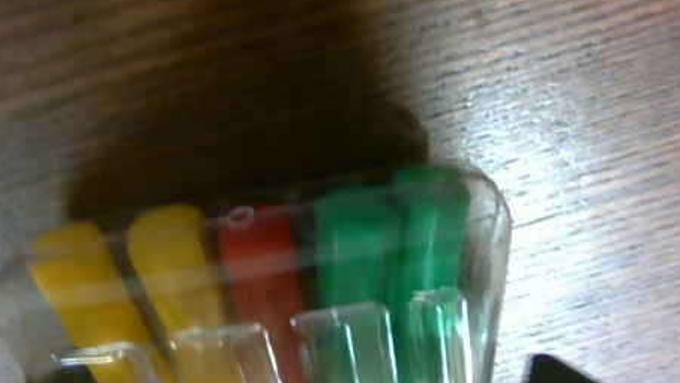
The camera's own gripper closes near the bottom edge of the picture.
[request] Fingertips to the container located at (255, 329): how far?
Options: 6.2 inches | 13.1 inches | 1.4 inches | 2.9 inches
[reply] 1.4 inches
